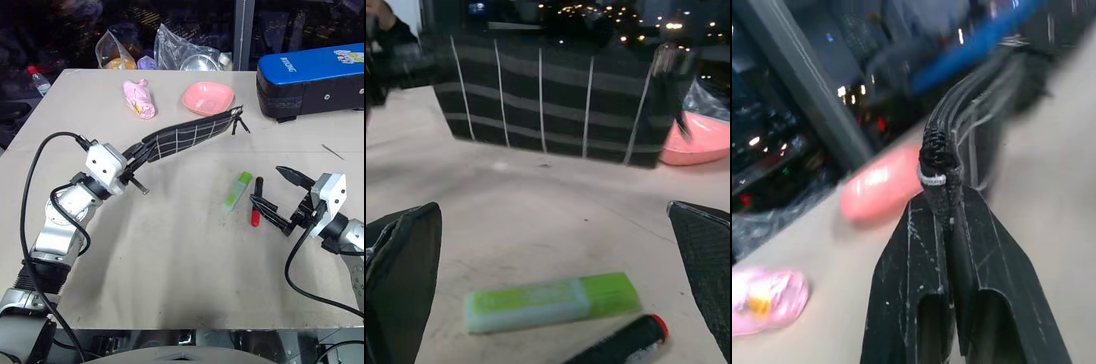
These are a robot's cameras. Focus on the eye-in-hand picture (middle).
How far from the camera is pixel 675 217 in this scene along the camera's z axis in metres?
0.101

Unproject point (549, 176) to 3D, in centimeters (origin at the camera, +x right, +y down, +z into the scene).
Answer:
(0.1, -0.6, 36.9)

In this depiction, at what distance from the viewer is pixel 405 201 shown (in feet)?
1.004

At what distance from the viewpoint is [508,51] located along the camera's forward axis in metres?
0.239

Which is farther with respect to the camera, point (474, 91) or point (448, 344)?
point (474, 91)

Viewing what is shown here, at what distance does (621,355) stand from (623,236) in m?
0.117

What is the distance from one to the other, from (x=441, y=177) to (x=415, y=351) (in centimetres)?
29.7

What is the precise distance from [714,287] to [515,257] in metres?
0.186

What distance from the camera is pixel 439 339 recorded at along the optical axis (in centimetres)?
18.6

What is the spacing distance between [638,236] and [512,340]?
0.469ft

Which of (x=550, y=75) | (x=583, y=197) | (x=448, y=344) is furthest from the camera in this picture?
(x=583, y=197)

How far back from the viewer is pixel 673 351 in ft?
0.622

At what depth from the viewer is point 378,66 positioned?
0.808 ft

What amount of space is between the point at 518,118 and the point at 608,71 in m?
0.088

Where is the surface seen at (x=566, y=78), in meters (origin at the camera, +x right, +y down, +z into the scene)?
(0.013, -0.077, 0.242)

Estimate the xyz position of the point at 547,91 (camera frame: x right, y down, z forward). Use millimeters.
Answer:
(-1, -71, 254)

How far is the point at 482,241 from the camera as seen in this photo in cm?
26.6

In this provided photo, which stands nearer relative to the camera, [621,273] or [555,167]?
[621,273]

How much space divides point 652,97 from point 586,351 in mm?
174

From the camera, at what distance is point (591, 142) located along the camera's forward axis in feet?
0.928

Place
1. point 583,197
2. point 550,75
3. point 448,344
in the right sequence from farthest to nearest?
point 583,197, point 550,75, point 448,344

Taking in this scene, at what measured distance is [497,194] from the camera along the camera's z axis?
12.92 inches
